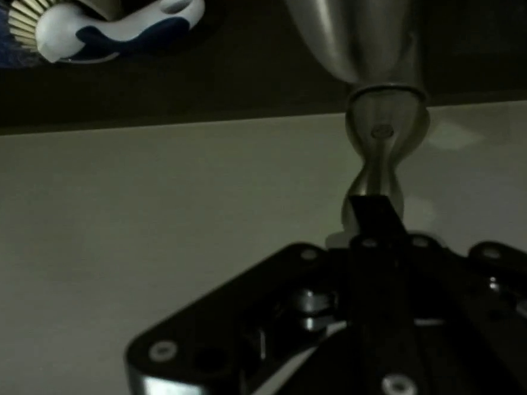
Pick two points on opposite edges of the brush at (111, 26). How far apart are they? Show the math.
Actual size: about 14.0 cm
Edges: (8, 21), (189, 31)
Apparent size = sqrt((189 - 8)^2 + (31 - 21)^2) = 181 px
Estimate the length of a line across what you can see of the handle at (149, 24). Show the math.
Actual size: about 10.4 cm
Edges: (81, 40), (203, 12)
Apparent size = sqrt((203 - 81)^2 + (40 - 12)^2) = 125 px
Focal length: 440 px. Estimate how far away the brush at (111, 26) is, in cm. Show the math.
Depth = focal length * actual size / apparent size = 440 * 14.0 / 181 = 34.0 cm
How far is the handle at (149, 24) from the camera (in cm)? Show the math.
Depth = focal length * actual size / apparent size = 440 * 10.4 / 125 = 36.6 cm
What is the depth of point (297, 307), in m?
0.120
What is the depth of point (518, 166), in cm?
33.1
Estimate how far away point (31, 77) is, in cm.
45.1
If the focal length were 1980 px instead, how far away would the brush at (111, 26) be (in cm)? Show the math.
Depth = focal length * actual size / apparent size = 1980 * 14.0 / 181 = 153.1 cm
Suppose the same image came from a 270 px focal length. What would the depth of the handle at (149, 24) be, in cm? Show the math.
Depth = focal length * actual size / apparent size = 270 * 10.4 / 125 = 22.5 cm
